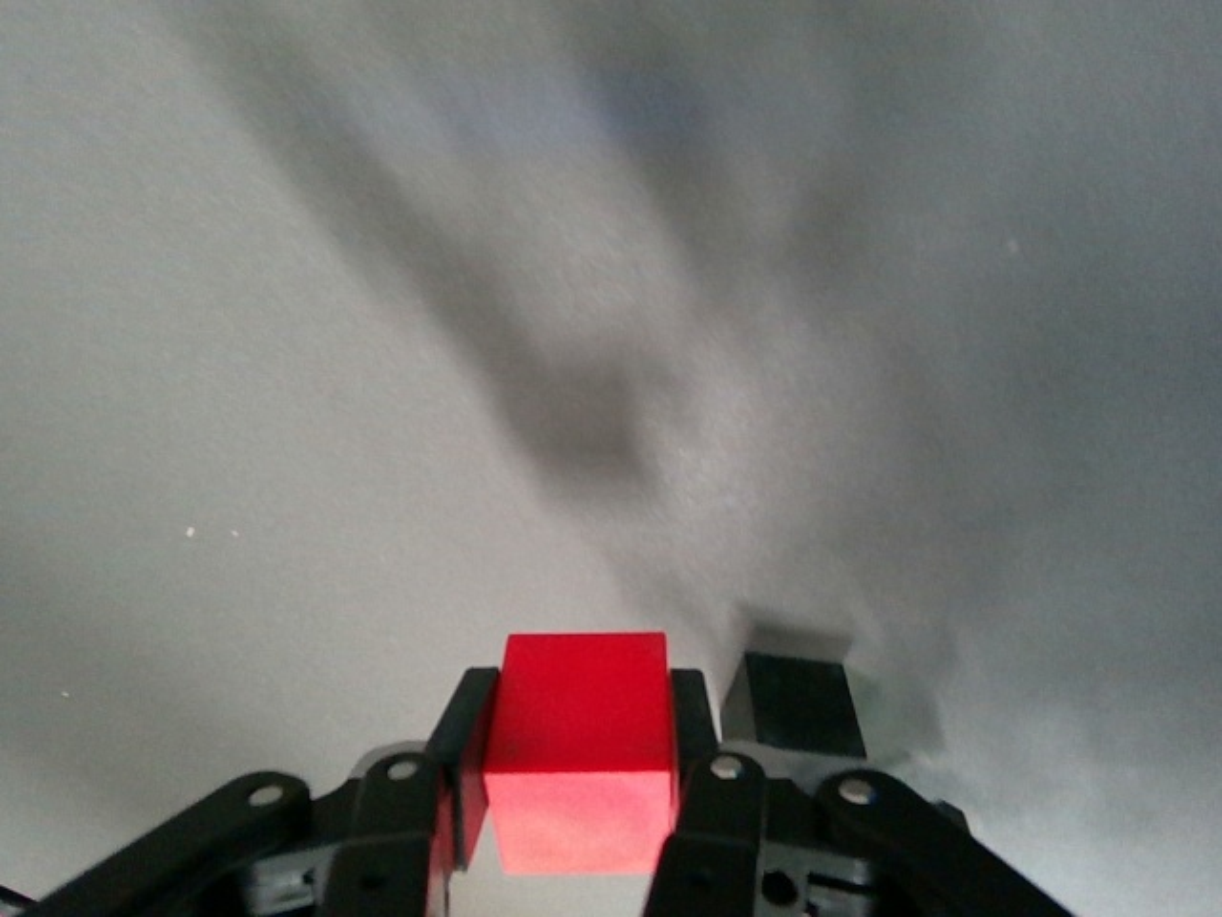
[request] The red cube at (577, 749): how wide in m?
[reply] 0.034 m
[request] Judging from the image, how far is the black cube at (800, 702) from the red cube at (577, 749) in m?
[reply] 0.113 m
